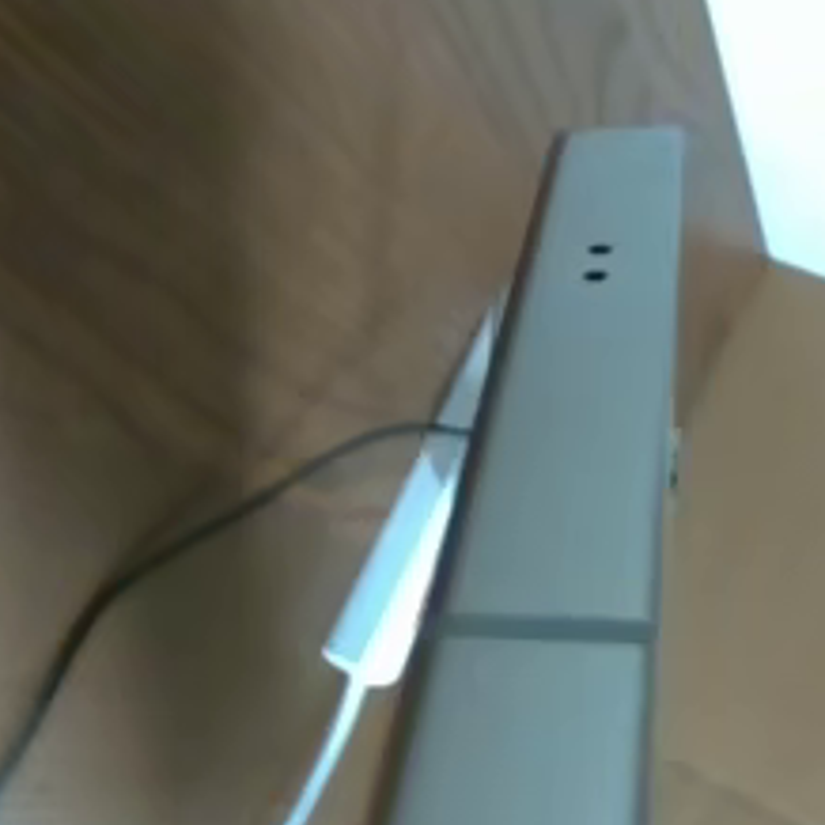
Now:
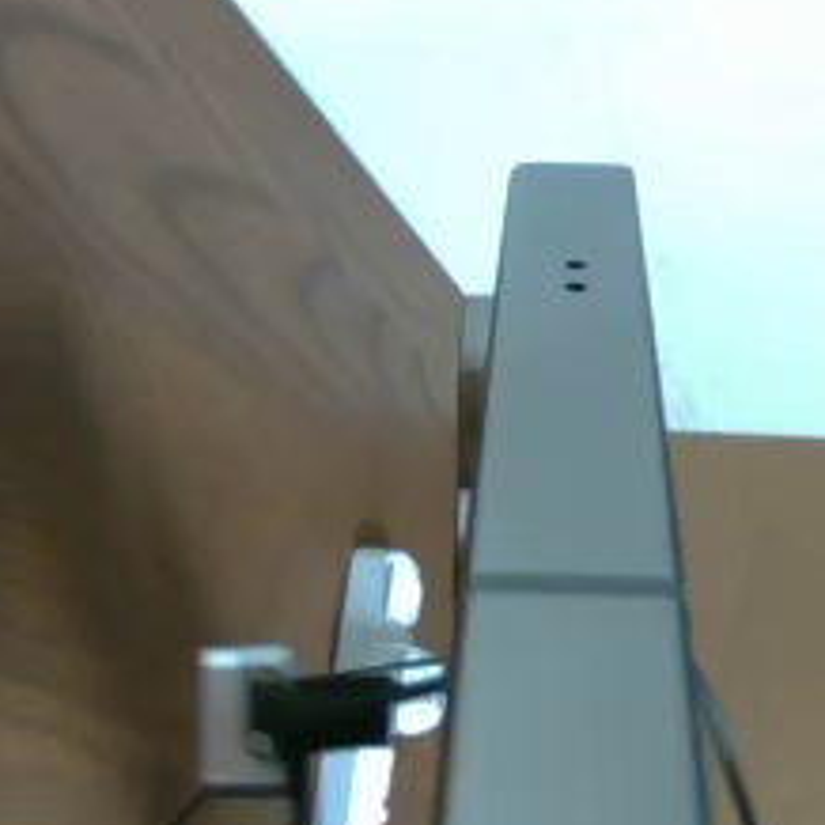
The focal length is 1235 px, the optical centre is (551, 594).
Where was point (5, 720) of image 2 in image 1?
[11, 332]
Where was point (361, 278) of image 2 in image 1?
out of view
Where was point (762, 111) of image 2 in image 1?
out of view
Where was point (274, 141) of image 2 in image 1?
out of view
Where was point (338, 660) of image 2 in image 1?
[443, 416]
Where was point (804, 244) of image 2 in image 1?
out of view
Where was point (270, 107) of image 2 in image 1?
out of view
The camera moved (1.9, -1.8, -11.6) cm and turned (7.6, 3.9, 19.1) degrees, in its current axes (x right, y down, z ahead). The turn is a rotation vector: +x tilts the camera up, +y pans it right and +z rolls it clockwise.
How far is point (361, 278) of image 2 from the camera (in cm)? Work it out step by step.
Match in image 1: out of view, so can't triangulate
Depth ≈ 71.3 cm
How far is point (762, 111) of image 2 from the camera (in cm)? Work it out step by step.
Match in image 1: out of view, so can't triangulate
Depth ≈ 60.3 cm
